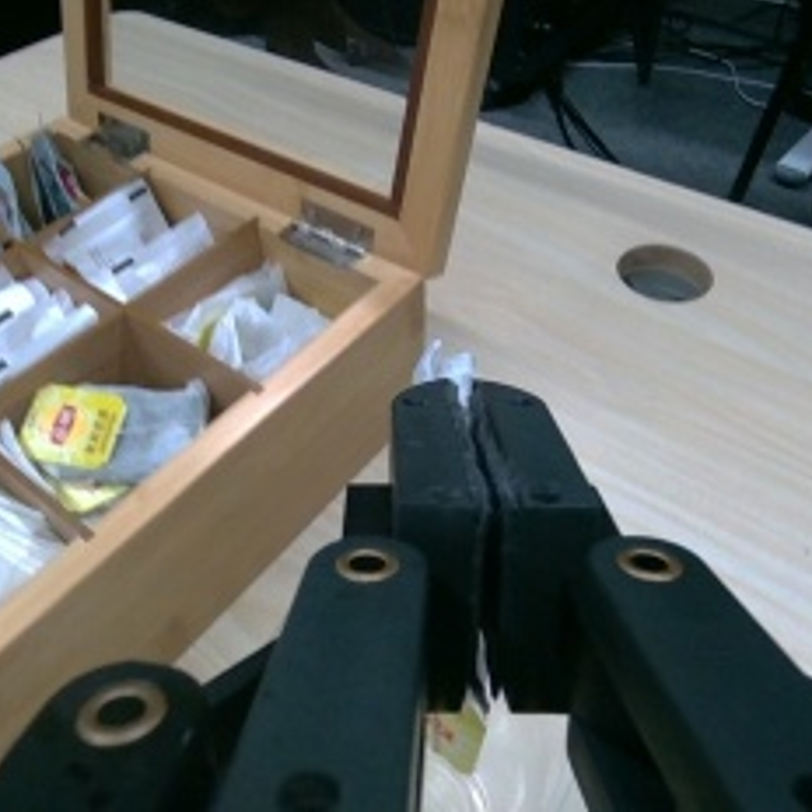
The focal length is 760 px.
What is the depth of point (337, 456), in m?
0.297
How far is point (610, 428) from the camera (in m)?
0.334
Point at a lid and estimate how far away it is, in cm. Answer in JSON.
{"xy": [341, 138], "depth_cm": 30.8}
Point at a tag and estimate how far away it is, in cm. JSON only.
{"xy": [71, 421], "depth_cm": 26.0}
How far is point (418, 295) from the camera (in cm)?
29.4
